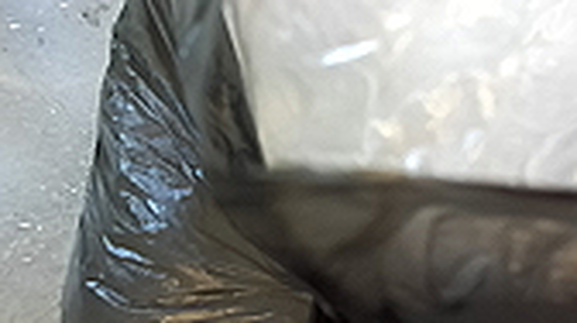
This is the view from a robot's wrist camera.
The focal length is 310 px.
Prompt: Measure the spot at x=152, y=283 to the spot at x=218, y=280, straight line. Give it in cm. Reply in plain English.
Response: The spot at x=152, y=283 and the spot at x=218, y=280 are 3.0 centimetres apart.

Prompt: In this picture, how far from the camera is the spot at x=211, y=286 in cm? Reply in plain English.
Response: The scene depth at the spot at x=211, y=286 is 13.5 centimetres.

Prompt: Is the spot at x=152, y=283 less than 7.4 centimetres away from where the picture was taken? Write 1 for yes and 0 for no.
Response: 0

Prompt: please estimate depth for the spot at x=218, y=280
Give it in cm. Reply in plain English.
Response: Relative to the camera, the spot at x=218, y=280 sits at a depth of 13.6 centimetres.

